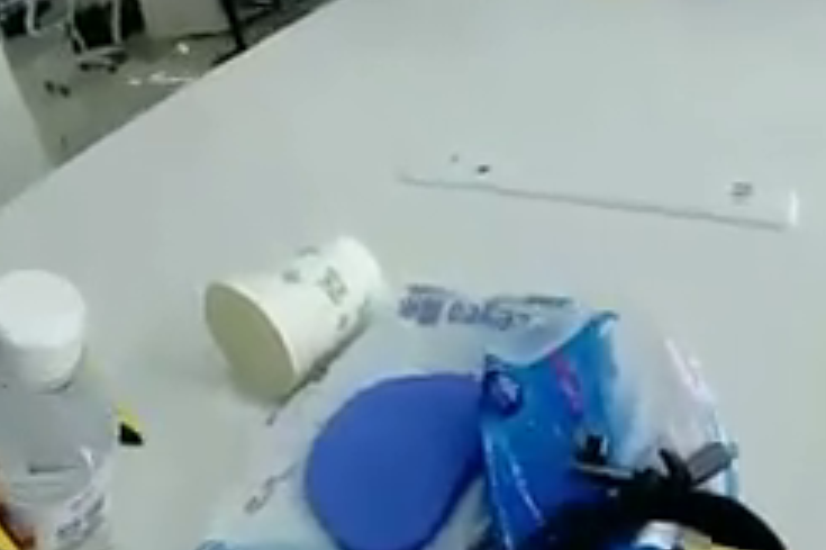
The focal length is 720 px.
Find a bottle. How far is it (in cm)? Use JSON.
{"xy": [32, 420], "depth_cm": 19.8}
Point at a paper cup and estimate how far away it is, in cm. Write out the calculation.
Location: (278, 325)
Edge pixels: (220, 350), (376, 295)
Apparent size = sqrt((376 - 220)^2 + (350 - 295)^2) = 165 px
Actual size: about 9.4 cm
Depth = focal length * actual size / apparent size = 720 * 9.4 / 165 = 41.0 cm
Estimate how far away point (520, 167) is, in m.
0.546
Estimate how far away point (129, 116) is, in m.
3.529
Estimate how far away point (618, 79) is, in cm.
64.2
